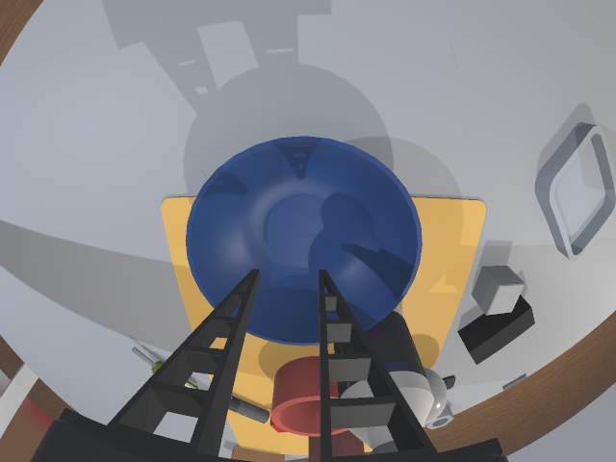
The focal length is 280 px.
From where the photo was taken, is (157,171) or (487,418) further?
(487,418)

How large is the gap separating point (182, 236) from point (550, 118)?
1.047ft

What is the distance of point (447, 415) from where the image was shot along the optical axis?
11.95 inches

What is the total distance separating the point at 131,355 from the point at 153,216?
0.204 m

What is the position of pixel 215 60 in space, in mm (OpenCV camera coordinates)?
(-61, -111, 155)

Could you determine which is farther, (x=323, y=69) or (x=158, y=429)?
(x=158, y=429)

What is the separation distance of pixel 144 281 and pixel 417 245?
0.228m

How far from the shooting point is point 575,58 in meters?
0.136

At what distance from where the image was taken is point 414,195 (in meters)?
0.195

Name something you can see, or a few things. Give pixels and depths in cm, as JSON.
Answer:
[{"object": "nut", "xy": [443, 422], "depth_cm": 31.8}, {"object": "tray", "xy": [577, 190], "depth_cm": 18.5}, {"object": "bowl", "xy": [302, 232], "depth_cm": 20.0}, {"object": "block", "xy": [497, 289], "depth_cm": 19.5}, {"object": "battery", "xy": [248, 410], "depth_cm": 28.8}]

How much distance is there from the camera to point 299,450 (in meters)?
0.373

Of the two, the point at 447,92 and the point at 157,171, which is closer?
the point at 447,92

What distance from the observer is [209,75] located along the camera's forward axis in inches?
6.29

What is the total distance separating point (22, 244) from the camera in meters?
0.214

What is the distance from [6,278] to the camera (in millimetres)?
239

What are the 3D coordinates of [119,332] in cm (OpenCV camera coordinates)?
(-21.5, 11.6, 26.1)

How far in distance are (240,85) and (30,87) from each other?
0.215 metres

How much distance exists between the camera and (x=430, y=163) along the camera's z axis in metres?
0.185
